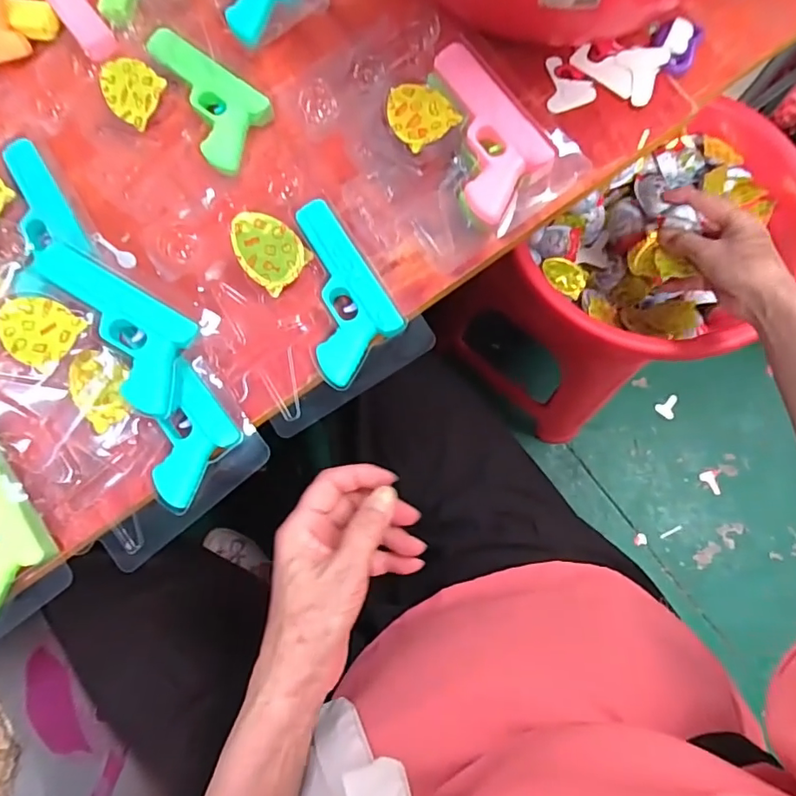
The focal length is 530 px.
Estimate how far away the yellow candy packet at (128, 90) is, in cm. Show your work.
Opposite edges: (99, 70), (158, 107)
Actual size: about 4.9 cm
Apparent size = sqrt((158 - 99)^2 + (107 - 70)^2) = 70 px
Depth = focal length * actual size / apparent size = 530 * 4.9 / 70 = 37.1 cm
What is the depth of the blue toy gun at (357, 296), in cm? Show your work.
Opposite edges: (302, 206), (389, 337)
Actual size: about 10.4 cm
Apparent size = sqrt((389 - 302)^2 + (337 - 206)^2) = 157 px
Depth = focal length * actual size / apparent size = 530 * 10.4 / 157 = 35.1 cm
